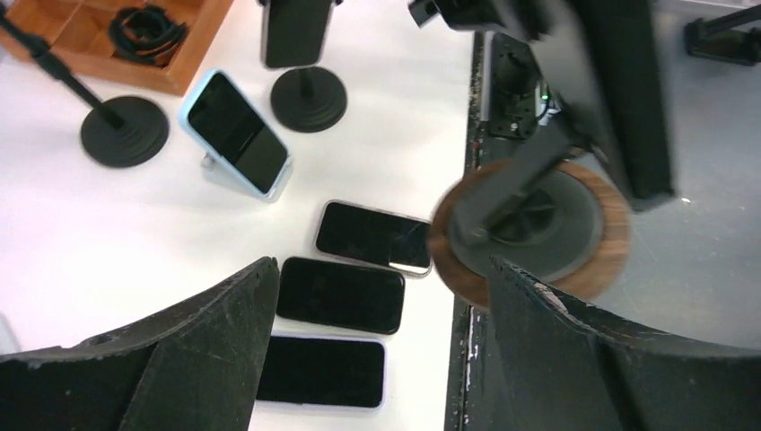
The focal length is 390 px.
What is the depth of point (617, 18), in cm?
8.6
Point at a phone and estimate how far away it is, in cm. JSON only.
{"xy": [342, 295], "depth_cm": 46.0}
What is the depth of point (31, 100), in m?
0.550
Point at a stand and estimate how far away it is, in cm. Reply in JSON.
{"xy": [308, 98], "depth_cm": 55.7}
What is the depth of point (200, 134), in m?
0.382
